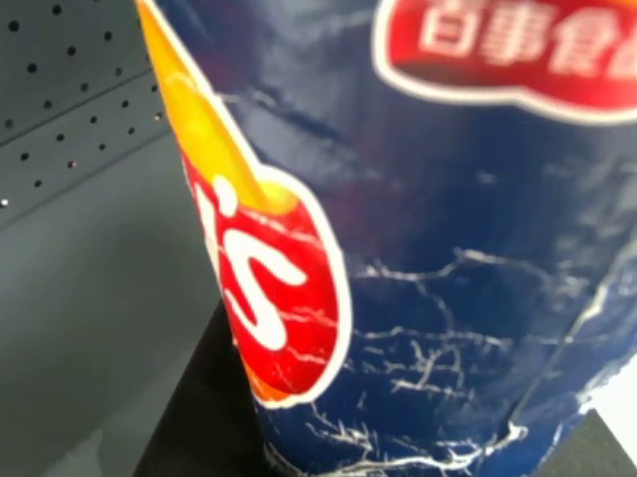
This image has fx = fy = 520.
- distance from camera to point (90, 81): 12.8 inches
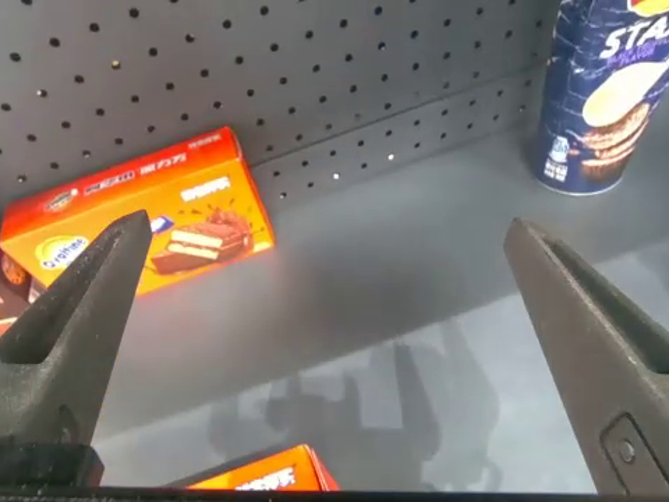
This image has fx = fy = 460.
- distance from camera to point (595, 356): 3.5 inches
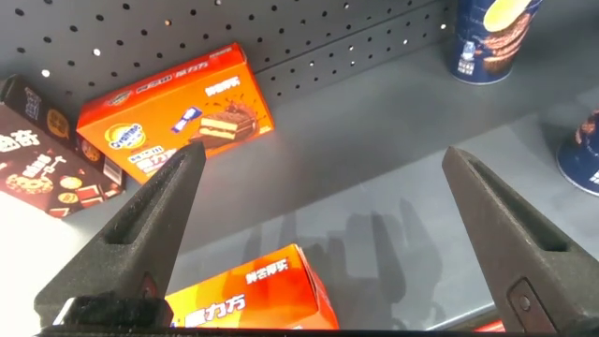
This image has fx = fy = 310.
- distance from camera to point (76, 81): 11.7 inches
